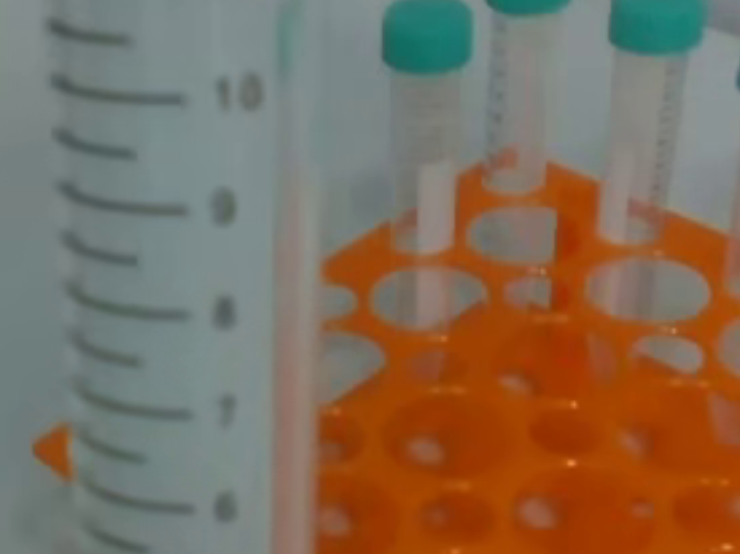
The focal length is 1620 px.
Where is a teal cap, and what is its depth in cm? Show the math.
Pixel: (660, 9)
Edge pixels: (612, 16), (706, 16)
Apparent size = 706 − 612 = 94 px
True size ≈ 2.0 cm
Depth = focal length × true size ÷ apparent size = 1620 × 2.0 ÷ 94 = 34.5 cm
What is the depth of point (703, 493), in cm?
34.1
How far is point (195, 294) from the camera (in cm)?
9.7
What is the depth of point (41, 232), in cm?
52.8
